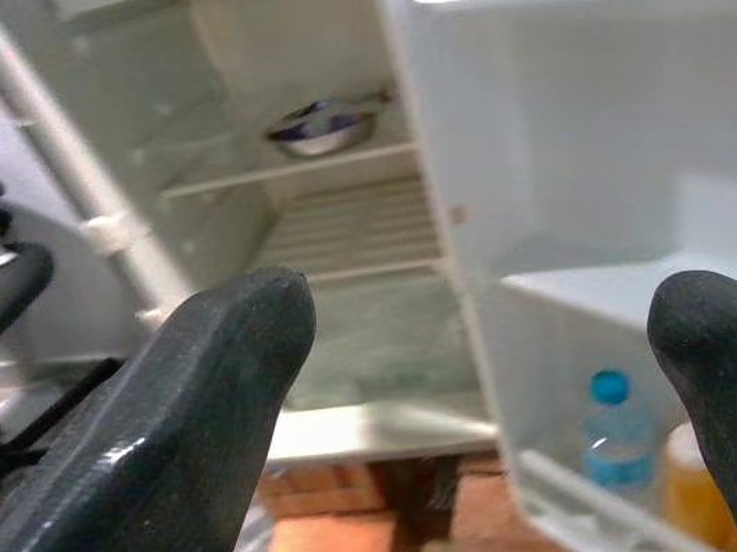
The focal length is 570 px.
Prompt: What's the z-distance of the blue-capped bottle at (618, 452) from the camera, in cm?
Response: about 49.6 centimeters

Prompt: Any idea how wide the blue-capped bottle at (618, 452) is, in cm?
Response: about 5.7 centimeters

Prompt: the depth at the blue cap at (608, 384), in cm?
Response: about 47.5 centimeters

